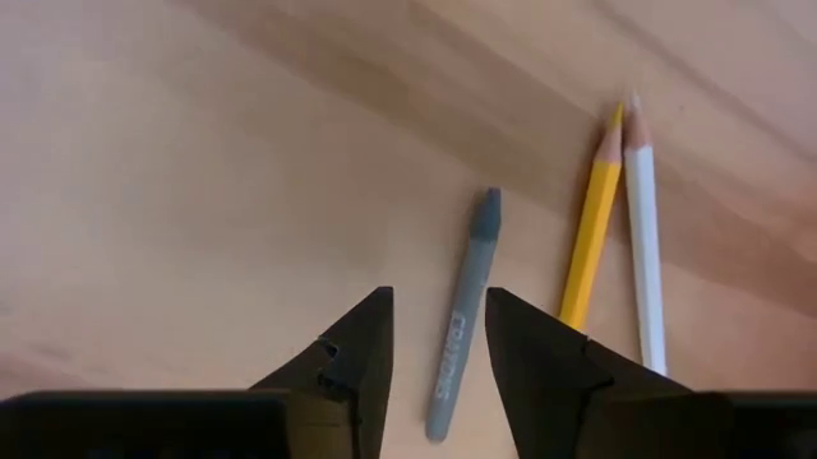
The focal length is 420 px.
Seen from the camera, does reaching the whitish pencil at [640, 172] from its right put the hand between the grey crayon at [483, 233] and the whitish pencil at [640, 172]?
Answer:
no
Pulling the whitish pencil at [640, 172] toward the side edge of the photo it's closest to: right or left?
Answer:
right
